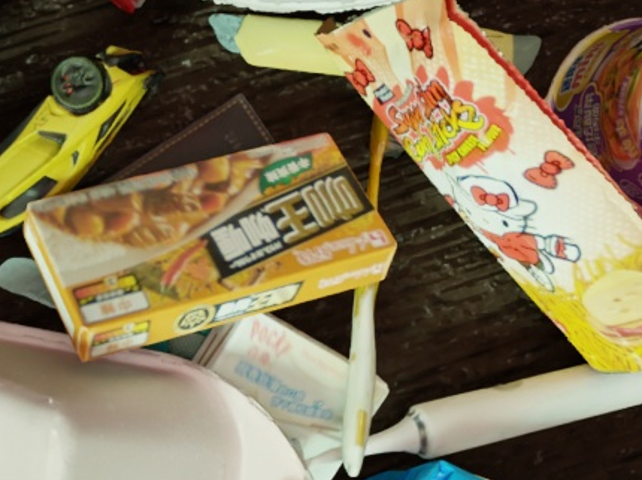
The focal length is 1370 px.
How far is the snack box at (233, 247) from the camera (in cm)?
61.6
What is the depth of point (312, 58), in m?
0.67
